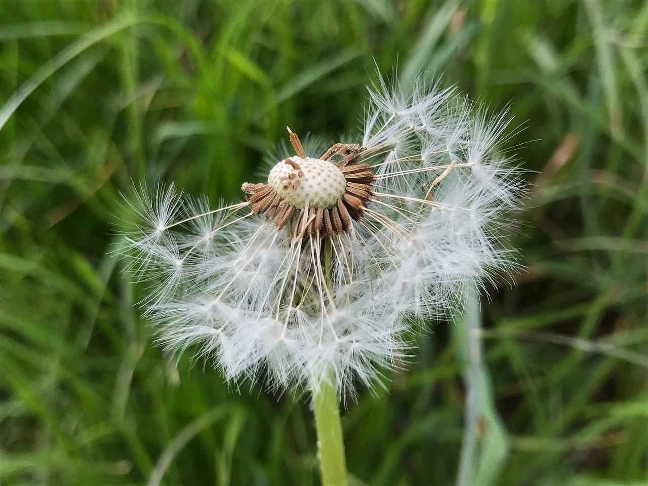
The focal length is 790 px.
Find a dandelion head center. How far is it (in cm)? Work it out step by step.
Position in the image: (315, 191)
Edge pixels: (250, 204), (374, 178)
Apparent size = sqrt((374 - 250)**2 + (204 - 178)**2) = 127 px
True size ~ 1.4 cm
Distance from the camera = focal length * true size / apparent size = 790 * 1.4 / 127 = 8.7 cm
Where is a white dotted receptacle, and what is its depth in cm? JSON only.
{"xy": [308, 182], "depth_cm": 8.7}
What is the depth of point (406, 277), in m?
0.093
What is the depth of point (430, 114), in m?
0.108
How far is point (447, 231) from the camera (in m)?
0.098
